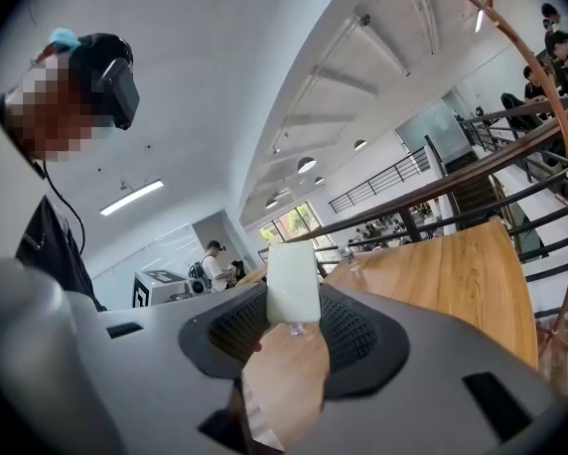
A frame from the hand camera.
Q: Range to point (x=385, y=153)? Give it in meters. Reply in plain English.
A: Depth: 4.19m.
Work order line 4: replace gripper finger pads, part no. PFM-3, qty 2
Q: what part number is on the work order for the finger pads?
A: PFM-3
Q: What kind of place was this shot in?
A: It's a large indoor space with white walls, railings and people working in the background.
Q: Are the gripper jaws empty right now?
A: No, they're holding something.
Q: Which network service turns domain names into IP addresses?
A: DNS
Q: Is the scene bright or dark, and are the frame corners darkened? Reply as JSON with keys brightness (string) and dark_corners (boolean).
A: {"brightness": "bright", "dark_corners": true}
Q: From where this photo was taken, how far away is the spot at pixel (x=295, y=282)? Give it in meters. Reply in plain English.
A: I'd estimate 0.11m.
